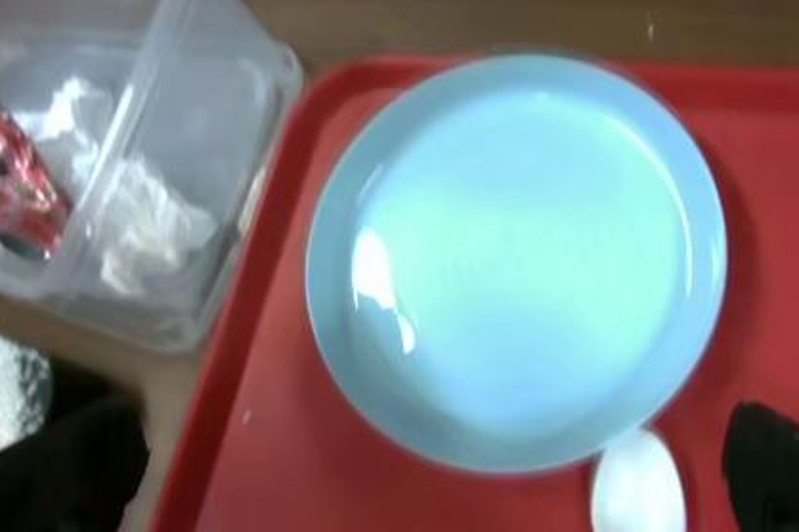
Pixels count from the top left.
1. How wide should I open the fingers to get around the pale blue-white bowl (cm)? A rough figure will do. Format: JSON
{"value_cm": 18}
